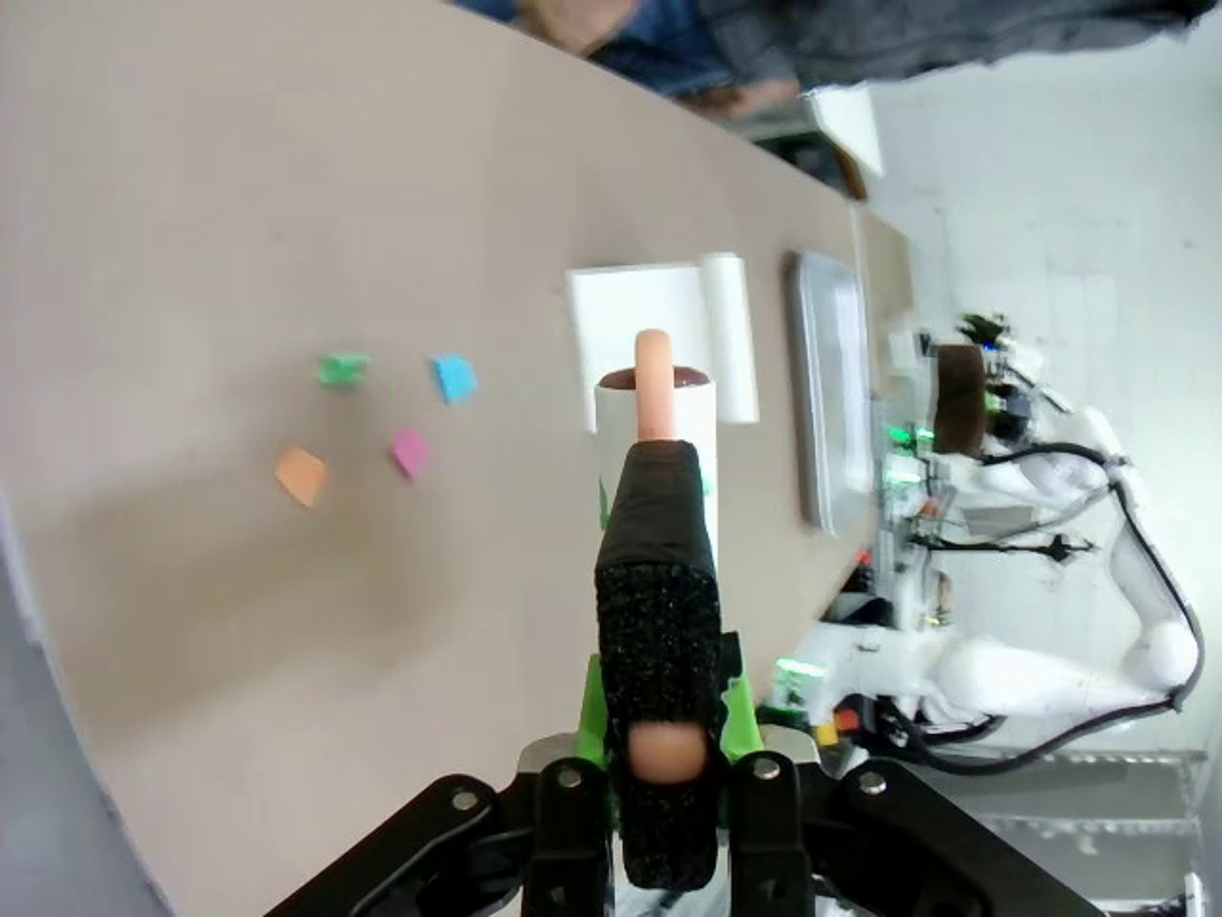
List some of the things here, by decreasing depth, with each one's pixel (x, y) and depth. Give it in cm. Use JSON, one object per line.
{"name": "metal tray", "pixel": [831, 363], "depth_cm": 94.7}
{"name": "white paper towel roll", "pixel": [722, 276], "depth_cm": 42.6}
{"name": "blue sticky note", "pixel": [455, 377], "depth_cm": 34.2}
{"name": "pink sticky note", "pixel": [409, 447], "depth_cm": 31.8}
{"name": "green sticky note", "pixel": [337, 369], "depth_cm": 27.8}
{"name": "orange sticky note", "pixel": [298, 469], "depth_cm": 26.7}

